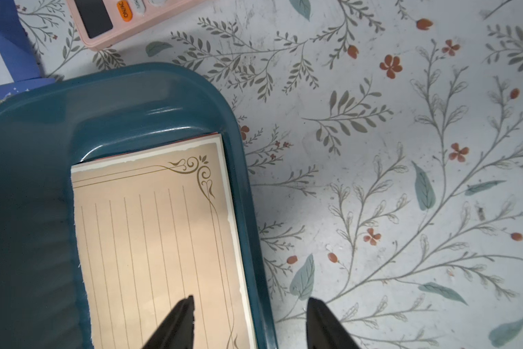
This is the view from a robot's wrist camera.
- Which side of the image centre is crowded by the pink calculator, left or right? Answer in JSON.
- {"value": "left"}
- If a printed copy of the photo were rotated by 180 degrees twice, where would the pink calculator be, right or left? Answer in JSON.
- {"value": "left"}
